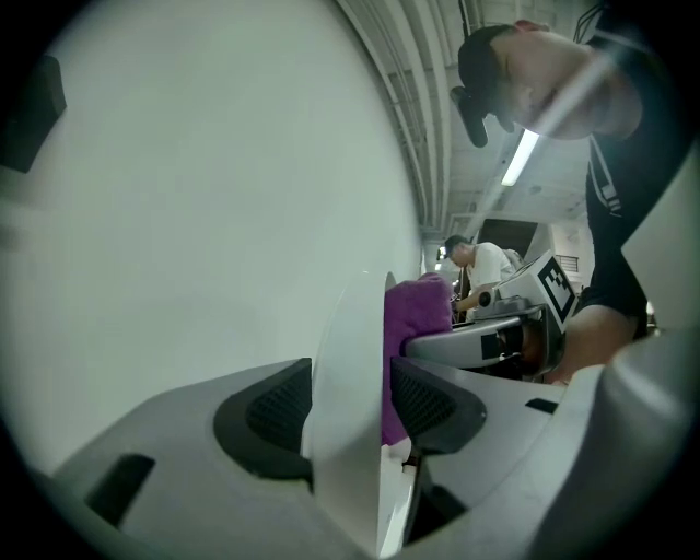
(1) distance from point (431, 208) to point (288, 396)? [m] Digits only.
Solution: 3.195
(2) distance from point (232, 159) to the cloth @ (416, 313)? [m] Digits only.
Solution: 0.350
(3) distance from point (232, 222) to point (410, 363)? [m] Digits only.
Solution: 0.307
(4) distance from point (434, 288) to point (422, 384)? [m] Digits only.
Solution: 0.081
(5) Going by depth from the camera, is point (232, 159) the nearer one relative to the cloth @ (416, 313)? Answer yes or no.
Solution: No.
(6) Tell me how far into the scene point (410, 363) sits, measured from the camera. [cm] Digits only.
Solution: 8.1
